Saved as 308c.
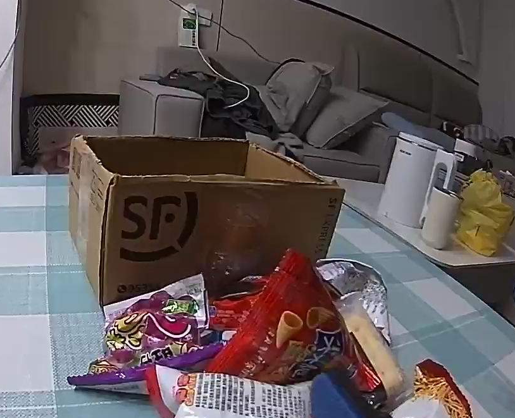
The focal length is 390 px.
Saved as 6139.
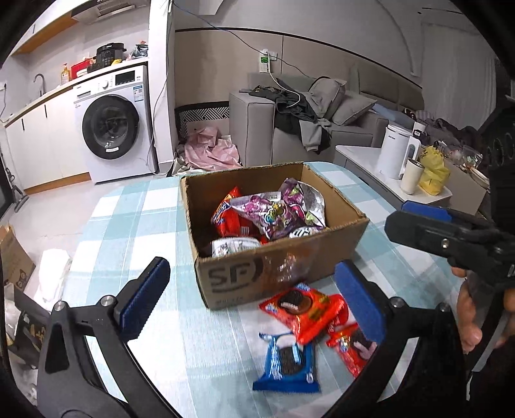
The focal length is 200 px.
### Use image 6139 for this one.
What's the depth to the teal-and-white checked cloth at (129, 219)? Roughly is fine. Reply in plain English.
Measured from the camera, the teal-and-white checked cloth at (129, 219) is 16 inches away.

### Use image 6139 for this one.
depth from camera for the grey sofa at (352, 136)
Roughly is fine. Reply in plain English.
From where the picture was taken, the grey sofa at (352, 136) is about 70 inches away.

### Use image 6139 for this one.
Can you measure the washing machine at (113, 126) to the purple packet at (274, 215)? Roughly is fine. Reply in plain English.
As the crow flies, the washing machine at (113, 126) to the purple packet at (274, 215) is 69 inches.

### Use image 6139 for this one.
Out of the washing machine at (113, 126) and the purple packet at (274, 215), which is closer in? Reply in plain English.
Of the purple packet at (274, 215) and the washing machine at (113, 126), the one nearer the lens is the purple packet.

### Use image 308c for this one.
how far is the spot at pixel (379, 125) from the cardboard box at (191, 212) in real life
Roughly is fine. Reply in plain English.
Going straight from the cardboard box at (191, 212) to the spot at pixel (379, 125) covers 93 inches.

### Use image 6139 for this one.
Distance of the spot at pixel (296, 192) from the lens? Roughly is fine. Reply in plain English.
In camera coordinates, the spot at pixel (296, 192) has a depth of 13 inches.

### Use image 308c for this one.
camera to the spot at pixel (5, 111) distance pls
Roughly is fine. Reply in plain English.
The distance from the camera to the spot at pixel (5, 111) is 56 inches.

